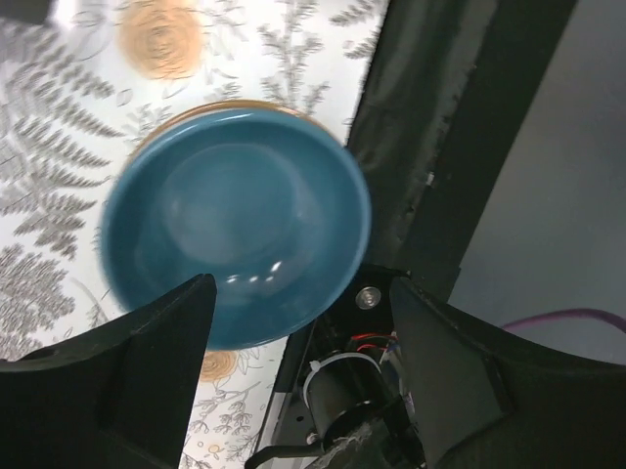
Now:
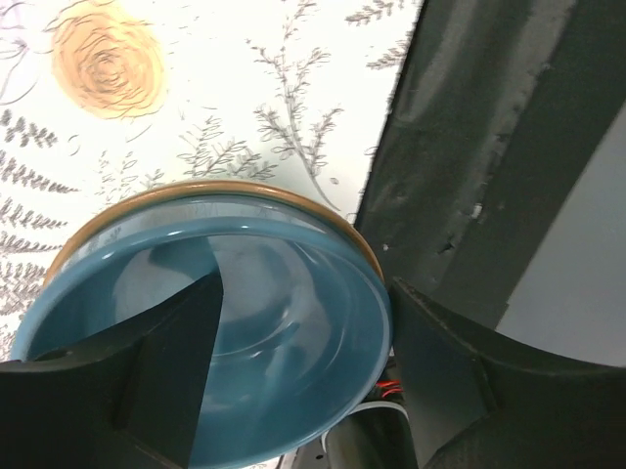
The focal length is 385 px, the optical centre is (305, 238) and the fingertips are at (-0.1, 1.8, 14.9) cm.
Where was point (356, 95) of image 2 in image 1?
[338, 76]
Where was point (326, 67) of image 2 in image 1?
[317, 54]
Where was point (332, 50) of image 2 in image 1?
[322, 41]
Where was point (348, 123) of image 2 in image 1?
[332, 98]
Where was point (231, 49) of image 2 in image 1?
[249, 34]
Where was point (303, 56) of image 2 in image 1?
[301, 44]
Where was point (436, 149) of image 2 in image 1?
[398, 126]
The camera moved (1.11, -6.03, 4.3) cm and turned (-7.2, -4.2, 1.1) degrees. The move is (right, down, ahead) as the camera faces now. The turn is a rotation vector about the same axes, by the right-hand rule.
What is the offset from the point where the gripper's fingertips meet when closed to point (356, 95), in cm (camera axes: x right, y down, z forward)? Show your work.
In image 1: (338, 76)
Lens distortion: small
With the camera's turn undone = (338, 76) rotated by (7.2, 4.2, -1.1) degrees = (366, 13)
Shift in y = 13 - 95 = -82 px
Pixels from centre = 13 - 238 = -225 px
Depth = (focal length × move down - pixels from centre × move ahead) / shift = (385 × (-6.03) - (-225) × 4.3) / (-82) = (-2321.55 - (-967.5)) / (-82) = -1354.05 / (-82) = 16.5 cm
Right of the camera = (x - centre x) × depth / focal length = (356 - 305) × 16.5 / 385 = 2.2 cm
Down from the camera = (y - centre y) × depth / focal length = (95 - 238) × 16.5 / 385 = -6.1 cm
Offset = (right, down, depth) - fingertips = (2.2, -6.1, 16.5) - (-0.1, 1.8, 14.9) = (2.3, -7.9, 1.6) cm
Would the fingertips close on that exact spot? no
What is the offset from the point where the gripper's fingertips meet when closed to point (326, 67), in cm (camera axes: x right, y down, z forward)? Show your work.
In image 1: (317, 54)
Lens distortion: small
With the camera's turn undone = (317, 54) rotated by (7.2, 4.2, -1.1) degrees = (343, -11)
Shift in y = -11 - 67 = -78 px
Pixels from centre = -11 - 238 = -249 px
Depth = (focal length × move down - pixels from centre × move ahead) / shift = (385 × (-6.03) - (-249) × 4.3) / (-78) = (-2321.55 - (-1070.7)) / (-78) = -1250.85 / (-78) = 16.0 cm
Right of the camera = (x - centre x) × depth / focal length = (326 - 305) × 16.0 / 385 = 0.9 cm
Down from the camera = (y - centre y) × depth / focal length = (67 - 238) × 16.0 / 385 = -7.1 cm
Offset = (right, down, depth) - fingertips = (0.9, -7.1, 16.0) - (-0.1, 1.8, 14.9) = (1.0, -8.9, 1.1) cm
Would the fingertips close on that exact spot? no
